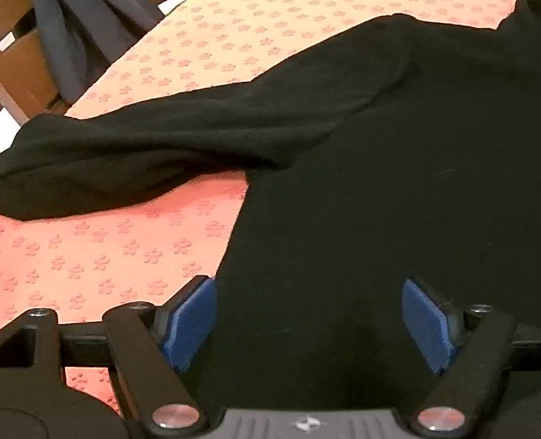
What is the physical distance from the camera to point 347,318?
0.218m

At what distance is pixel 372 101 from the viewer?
0.286 metres

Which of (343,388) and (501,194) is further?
(501,194)

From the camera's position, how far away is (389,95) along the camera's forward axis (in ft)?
0.948

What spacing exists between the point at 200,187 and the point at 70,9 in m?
0.390

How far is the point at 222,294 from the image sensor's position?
23.9 cm

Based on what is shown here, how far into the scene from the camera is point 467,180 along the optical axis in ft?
0.809

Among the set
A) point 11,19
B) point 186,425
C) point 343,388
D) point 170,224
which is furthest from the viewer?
point 11,19

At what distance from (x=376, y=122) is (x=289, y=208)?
0.261 feet

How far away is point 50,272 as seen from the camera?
272 millimetres

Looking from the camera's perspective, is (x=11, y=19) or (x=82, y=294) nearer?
(x=82, y=294)

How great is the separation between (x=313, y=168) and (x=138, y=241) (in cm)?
11.7

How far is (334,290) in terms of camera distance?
0.744ft

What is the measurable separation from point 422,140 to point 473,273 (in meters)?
0.093

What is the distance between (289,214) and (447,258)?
3.59 inches

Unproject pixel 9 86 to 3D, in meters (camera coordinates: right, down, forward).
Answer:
(-0.331, -0.157, 0.481)

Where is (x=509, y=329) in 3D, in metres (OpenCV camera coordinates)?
(0.048, 0.023, 0.081)

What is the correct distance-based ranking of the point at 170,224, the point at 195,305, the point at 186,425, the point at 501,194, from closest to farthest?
the point at 186,425
the point at 195,305
the point at 501,194
the point at 170,224

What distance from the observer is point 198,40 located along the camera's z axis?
396mm

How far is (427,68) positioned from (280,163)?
13.0cm

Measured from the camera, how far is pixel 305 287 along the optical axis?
231 millimetres

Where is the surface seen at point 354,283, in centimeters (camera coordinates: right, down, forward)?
(4.2, 3.3, 22.6)

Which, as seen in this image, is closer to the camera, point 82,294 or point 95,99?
point 82,294
